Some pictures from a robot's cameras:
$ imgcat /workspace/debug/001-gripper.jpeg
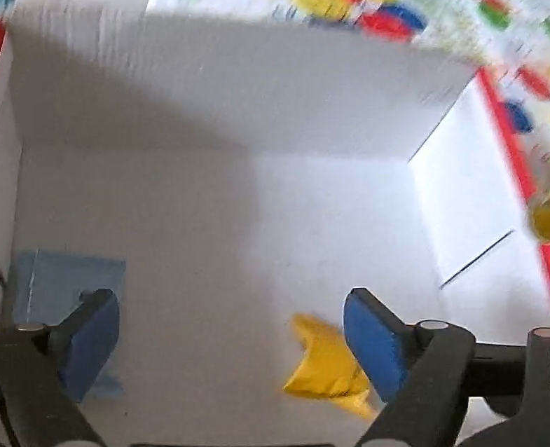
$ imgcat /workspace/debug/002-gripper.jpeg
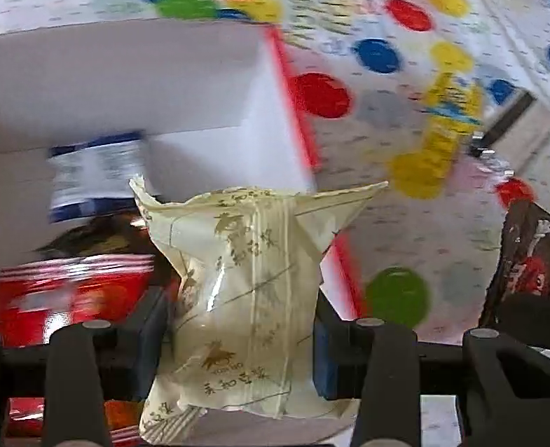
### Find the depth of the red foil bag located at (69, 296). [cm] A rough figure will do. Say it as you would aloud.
twenty-six centimetres

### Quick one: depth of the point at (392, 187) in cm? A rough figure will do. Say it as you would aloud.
thirty-eight centimetres

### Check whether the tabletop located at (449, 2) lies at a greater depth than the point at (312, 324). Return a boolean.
true

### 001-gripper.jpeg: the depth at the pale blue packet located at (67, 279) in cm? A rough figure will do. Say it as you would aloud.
twenty-seven centimetres

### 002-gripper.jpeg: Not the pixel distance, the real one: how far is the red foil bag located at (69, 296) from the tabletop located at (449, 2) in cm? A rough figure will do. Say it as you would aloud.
forty-six centimetres

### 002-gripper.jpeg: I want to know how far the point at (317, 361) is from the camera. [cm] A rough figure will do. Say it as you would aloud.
eleven centimetres

